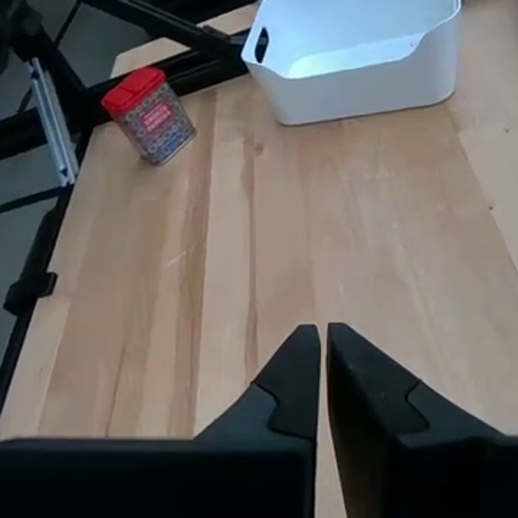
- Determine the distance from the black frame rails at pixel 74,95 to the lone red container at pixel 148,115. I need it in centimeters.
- About 18.3 cm
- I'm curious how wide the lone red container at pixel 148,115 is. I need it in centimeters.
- About 8.9 cm
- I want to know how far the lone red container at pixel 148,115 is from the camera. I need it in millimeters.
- About 488 mm
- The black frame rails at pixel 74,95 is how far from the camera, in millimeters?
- About 603 mm
